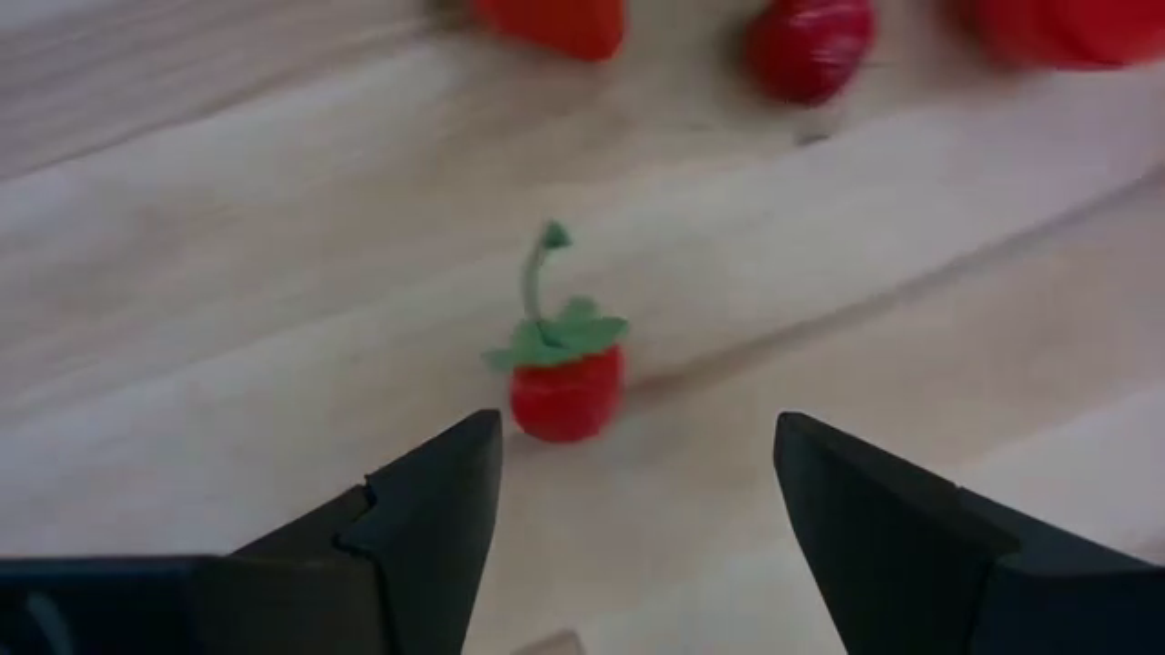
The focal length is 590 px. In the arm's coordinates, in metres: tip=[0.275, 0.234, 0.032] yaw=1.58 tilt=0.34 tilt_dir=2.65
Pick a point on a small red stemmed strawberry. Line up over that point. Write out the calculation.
Small red stemmed strawberry: pixel (567, 386)
Going straight down, the gripper lands at: (612, 410)
Gap right in the image ≈ -0.012 m
Gap up in the image ≈ 0.009 m
Image right, in the arm's axes = (cos(yaw), sin(yaw)) = (cos(1.58), sin(1.58)) = (-0.009, 1.000)
Image up, in the arm's axes = (-sin(yaw), cos(yaw)) = (-1.000, -0.009)
Move = gap right * image right + gap up * image up = -0.012 * (-0.009, 1.000) + 0.009 * (-1.000, -0.009) = (-0.009, -0.012) m
New position = tip + move = (0.275, 0.234) + (-0.009, -0.012) = (0.266, 0.222) m
Length of the move = sqrt((-0.009)^2 + (-0.012)^2) = 0.015 m
Already lined up (within 0.02 m)? 0.015 < 0.02, so yes
